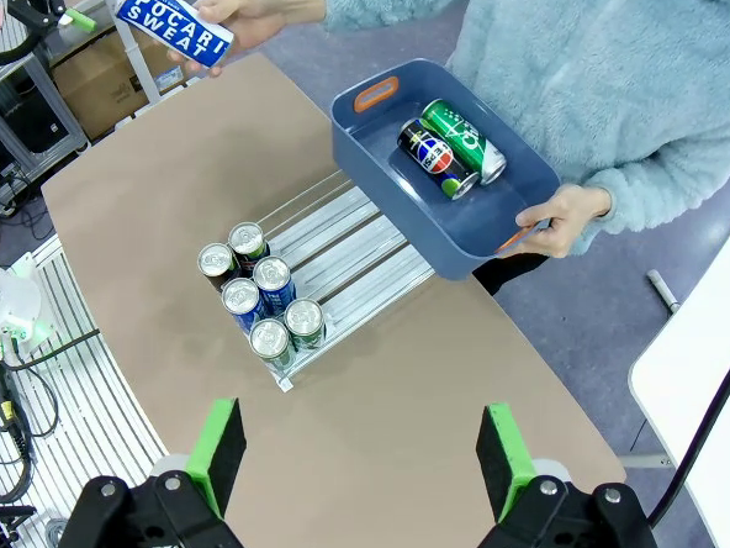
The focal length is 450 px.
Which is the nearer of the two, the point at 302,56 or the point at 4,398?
the point at 4,398

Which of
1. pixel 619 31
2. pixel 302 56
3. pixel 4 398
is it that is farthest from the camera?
pixel 302 56

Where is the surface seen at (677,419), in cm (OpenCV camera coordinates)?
(63.8, 28.7, 71.0)

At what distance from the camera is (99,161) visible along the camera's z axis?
0.81 meters

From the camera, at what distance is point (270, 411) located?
2.194 ft

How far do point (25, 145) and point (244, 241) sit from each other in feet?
5.86

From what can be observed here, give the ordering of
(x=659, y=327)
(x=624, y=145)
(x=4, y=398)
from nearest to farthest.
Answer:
(x=624, y=145)
(x=4, y=398)
(x=659, y=327)

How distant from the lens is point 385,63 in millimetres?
2092

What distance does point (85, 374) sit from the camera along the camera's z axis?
0.78 metres

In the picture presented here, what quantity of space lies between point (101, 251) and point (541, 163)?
2.519 ft

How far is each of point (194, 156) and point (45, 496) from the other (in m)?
0.80

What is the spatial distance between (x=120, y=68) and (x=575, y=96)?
1883 millimetres

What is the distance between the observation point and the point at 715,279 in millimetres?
830

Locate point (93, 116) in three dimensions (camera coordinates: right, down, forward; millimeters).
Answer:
(-1275, -755, 1732)

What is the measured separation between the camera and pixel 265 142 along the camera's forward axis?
846 millimetres

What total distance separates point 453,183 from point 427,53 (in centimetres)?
190.2

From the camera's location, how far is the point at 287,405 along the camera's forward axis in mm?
674

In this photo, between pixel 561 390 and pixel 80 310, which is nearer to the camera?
pixel 561 390

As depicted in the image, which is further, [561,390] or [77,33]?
[77,33]

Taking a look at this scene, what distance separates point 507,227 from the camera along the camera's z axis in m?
0.60

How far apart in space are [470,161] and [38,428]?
981 mm

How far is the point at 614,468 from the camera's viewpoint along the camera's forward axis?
0.66m

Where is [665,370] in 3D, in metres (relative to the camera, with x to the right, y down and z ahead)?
(0.612, 0.191, 0.744)
